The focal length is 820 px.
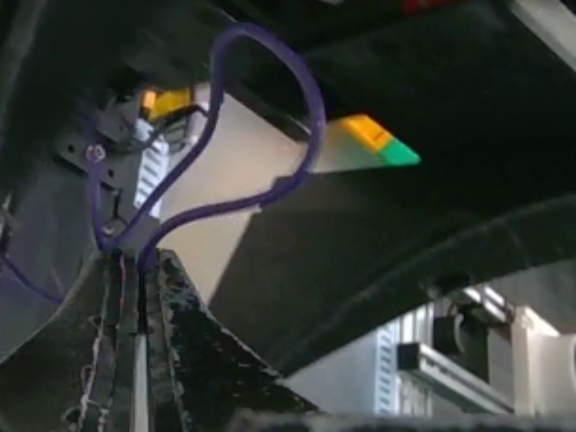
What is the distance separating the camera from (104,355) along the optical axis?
0.296ft

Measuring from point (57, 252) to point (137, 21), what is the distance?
1.394ft

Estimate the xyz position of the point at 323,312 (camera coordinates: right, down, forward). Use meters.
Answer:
(0.007, 0.021, 0.184)

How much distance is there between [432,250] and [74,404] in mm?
110

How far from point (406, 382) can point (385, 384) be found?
46mm

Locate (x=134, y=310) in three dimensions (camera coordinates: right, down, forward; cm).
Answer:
(-2.0, 1.2, 10.7)

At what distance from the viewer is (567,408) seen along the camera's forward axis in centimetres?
111.2

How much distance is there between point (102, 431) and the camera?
0.223ft

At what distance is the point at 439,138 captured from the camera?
178 millimetres

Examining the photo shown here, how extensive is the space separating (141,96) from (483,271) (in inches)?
19.27

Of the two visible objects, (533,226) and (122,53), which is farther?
(533,226)

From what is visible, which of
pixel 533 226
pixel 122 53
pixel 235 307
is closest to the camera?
pixel 122 53

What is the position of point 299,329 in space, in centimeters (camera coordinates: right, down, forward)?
(0.2, 2.5, 18.7)

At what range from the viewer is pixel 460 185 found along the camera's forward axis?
17.5 cm

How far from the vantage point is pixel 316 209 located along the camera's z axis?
0.668 feet

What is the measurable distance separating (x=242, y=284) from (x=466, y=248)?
60 millimetres

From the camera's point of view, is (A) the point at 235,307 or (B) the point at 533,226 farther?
(A) the point at 235,307

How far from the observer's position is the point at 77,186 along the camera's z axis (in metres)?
0.56

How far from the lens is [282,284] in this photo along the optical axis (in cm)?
19.8

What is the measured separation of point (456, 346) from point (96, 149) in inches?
22.70

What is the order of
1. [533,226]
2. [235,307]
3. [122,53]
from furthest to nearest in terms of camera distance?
[235,307], [533,226], [122,53]

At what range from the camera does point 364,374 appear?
2.798 feet
